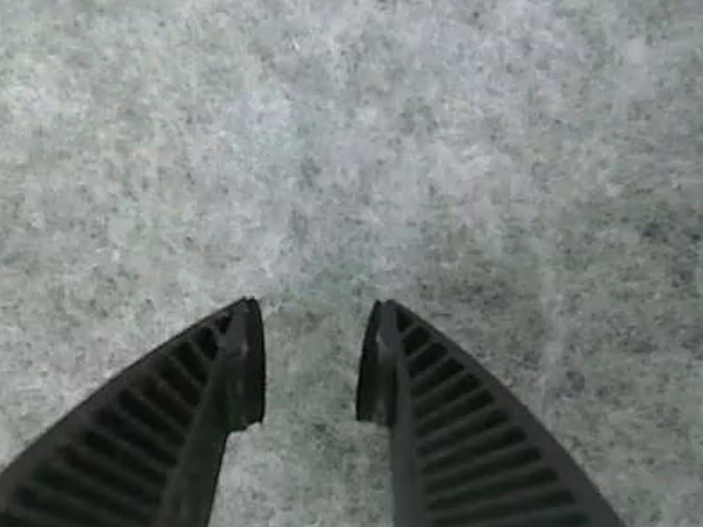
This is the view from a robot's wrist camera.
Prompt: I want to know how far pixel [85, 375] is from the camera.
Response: 0.138 meters

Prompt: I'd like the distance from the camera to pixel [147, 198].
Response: 0.138 meters

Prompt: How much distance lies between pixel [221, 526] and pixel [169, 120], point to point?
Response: 0.069 meters

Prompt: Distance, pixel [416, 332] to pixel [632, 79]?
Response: 0.059 meters

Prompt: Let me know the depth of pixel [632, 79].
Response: 0.140 meters

